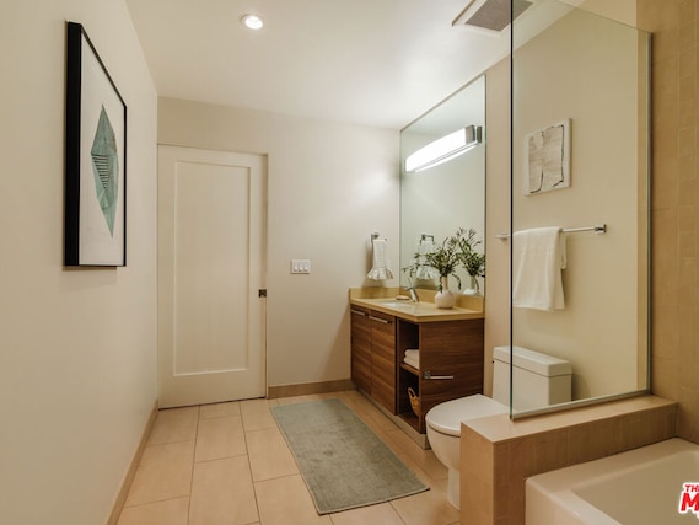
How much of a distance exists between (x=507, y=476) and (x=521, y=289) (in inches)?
31.2

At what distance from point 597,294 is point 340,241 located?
2.14 m

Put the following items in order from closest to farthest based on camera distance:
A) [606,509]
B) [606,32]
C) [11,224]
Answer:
1. [11,224]
2. [606,509]
3. [606,32]

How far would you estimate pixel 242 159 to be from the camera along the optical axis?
10.4ft

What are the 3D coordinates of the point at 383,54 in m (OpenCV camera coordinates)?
(0.21, -1.29, 2.31)

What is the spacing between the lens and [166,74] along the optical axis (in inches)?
100

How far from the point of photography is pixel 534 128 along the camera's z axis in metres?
1.61

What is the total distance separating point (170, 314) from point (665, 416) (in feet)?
10.1

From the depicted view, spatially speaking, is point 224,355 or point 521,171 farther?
point 224,355

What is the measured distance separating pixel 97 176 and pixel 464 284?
2.28m

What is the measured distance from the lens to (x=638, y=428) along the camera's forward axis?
143 centimetres

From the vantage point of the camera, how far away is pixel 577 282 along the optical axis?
168cm

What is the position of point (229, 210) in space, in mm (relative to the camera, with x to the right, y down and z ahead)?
(-1025, -439, 3134)

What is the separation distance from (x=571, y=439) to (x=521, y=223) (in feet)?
2.83

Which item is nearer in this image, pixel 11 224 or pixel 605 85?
pixel 11 224

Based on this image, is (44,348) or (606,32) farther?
(606,32)

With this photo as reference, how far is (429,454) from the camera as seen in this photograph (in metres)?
2.29

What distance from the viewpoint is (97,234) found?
137 cm

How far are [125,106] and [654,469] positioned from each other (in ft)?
8.92

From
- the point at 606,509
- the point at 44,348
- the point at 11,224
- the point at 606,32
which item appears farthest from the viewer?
the point at 606,32

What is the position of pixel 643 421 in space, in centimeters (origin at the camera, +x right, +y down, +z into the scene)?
(113, 61, 144)

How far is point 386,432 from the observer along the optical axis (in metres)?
2.57

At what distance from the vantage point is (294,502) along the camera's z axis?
1.82 m
